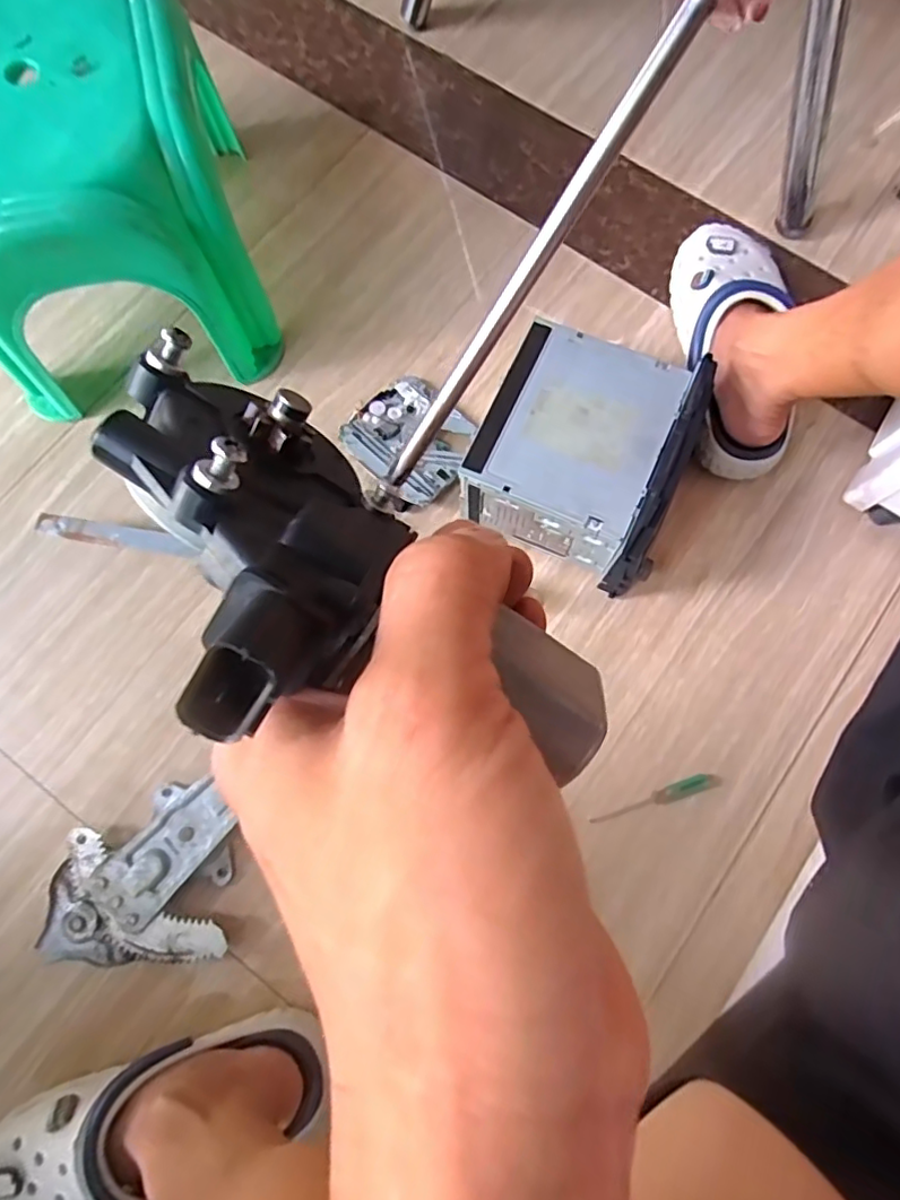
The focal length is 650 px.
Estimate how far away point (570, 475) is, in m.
0.556
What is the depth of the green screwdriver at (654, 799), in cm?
61.0
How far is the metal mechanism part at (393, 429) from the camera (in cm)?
67.4
